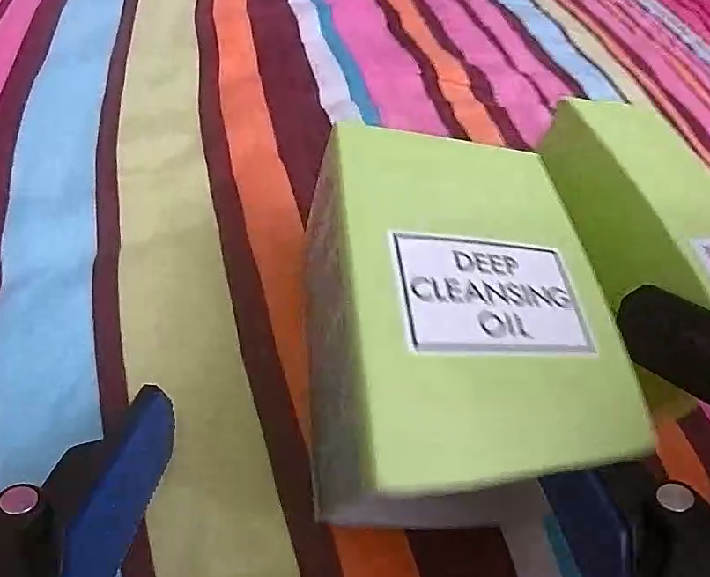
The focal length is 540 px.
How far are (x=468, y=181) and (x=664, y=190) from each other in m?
0.053

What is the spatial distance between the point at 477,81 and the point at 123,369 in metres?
0.205

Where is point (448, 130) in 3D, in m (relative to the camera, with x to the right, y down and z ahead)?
(0.038, -0.063, 0.210)

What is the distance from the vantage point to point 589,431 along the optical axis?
8.2cm

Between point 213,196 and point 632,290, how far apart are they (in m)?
0.120

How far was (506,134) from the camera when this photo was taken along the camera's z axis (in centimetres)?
21.8

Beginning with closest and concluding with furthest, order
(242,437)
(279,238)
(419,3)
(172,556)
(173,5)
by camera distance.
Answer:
(172,556), (242,437), (279,238), (173,5), (419,3)

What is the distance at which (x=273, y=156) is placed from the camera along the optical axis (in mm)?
177

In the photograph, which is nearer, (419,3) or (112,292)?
(112,292)

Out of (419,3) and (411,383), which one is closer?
(411,383)

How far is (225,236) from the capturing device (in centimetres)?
15.2

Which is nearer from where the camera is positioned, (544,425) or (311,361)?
(544,425)

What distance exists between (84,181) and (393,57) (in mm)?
153

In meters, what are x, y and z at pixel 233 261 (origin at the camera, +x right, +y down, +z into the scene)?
(-0.033, -0.007, 0.148)

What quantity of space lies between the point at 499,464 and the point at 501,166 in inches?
2.85

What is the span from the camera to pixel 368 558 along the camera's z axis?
0.108 m

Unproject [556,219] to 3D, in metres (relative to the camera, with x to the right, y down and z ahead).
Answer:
(0.044, -0.015, 0.112)

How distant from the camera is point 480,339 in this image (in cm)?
8.9

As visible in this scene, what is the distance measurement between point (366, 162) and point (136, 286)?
2.74 inches

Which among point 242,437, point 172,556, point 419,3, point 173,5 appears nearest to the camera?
point 172,556

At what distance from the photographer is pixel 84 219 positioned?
0.144 meters

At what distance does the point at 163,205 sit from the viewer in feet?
0.504

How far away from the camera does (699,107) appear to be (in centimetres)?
32.2
